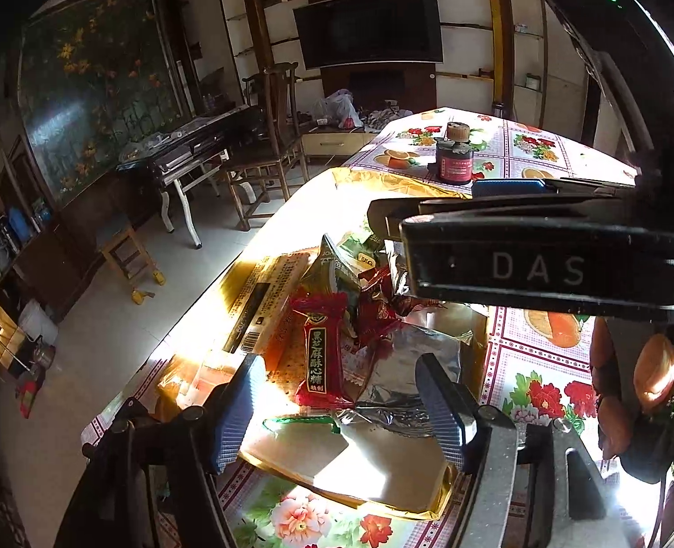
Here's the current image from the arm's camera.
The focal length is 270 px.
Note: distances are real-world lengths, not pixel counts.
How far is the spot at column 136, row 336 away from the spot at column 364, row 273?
Around 160.4 centimeters.
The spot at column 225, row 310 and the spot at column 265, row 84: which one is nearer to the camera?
I'd say the spot at column 225, row 310.
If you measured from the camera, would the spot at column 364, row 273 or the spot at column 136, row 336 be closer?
The spot at column 364, row 273 is the nearer one.
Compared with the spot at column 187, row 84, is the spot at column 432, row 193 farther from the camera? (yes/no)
no
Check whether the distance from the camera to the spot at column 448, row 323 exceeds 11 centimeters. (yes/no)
yes
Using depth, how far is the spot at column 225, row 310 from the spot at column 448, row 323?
~17.4 centimeters
